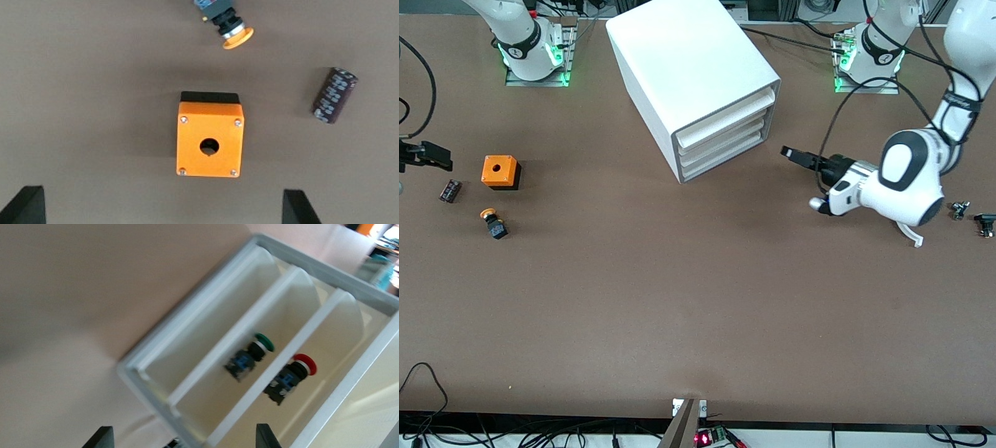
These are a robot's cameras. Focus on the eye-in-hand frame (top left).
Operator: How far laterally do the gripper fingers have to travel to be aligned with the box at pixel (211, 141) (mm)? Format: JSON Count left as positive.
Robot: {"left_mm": -34}
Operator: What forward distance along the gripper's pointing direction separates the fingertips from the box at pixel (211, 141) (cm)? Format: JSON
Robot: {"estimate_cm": 29.9}
